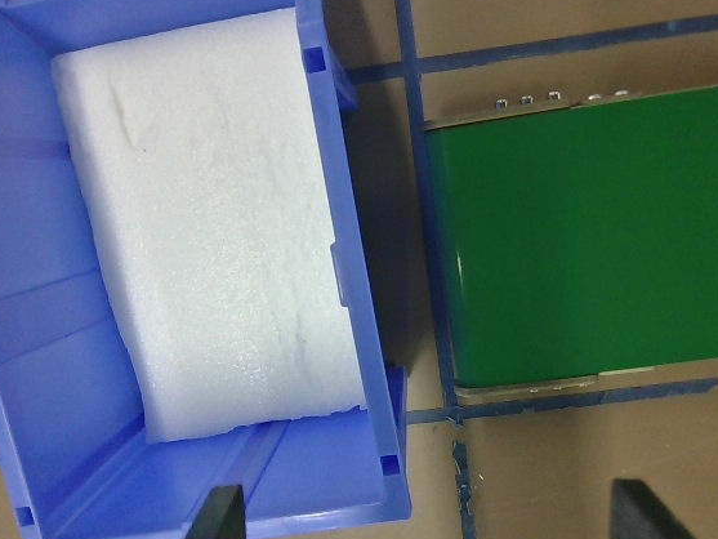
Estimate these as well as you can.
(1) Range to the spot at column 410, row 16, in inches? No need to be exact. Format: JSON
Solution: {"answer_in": 15}
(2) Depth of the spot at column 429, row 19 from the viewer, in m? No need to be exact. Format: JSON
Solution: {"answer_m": 0.39}
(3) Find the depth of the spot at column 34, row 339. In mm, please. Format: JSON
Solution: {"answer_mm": 327}
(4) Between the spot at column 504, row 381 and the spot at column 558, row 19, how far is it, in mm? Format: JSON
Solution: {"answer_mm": 230}
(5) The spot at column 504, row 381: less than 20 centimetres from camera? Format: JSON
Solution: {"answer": false}
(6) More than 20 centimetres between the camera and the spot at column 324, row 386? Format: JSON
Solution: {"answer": true}
